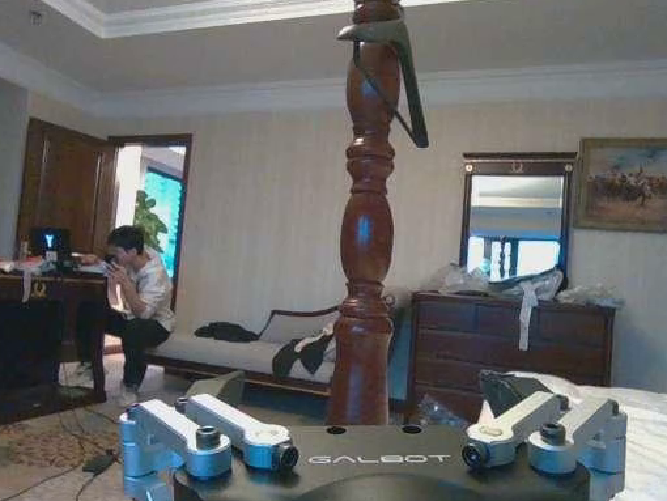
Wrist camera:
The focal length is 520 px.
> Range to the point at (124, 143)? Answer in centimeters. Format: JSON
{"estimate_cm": 479.4}
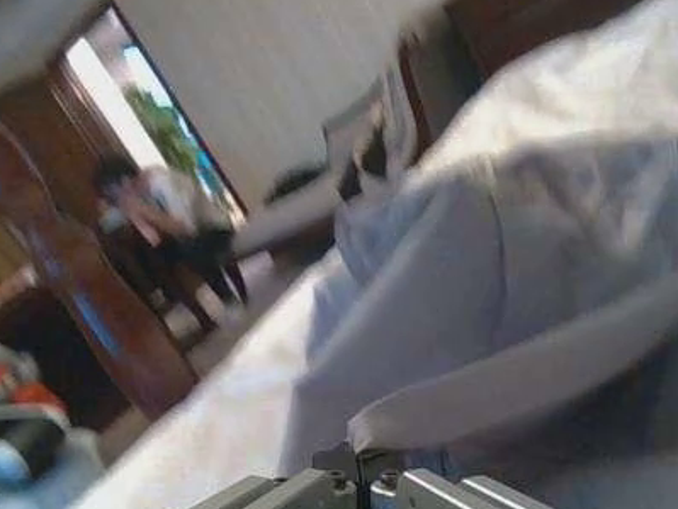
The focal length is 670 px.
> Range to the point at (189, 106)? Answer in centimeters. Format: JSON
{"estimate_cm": 459.8}
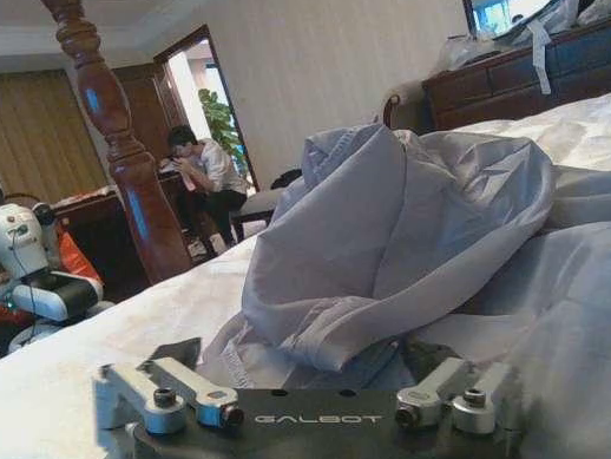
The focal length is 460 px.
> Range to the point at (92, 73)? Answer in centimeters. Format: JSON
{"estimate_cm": 85.4}
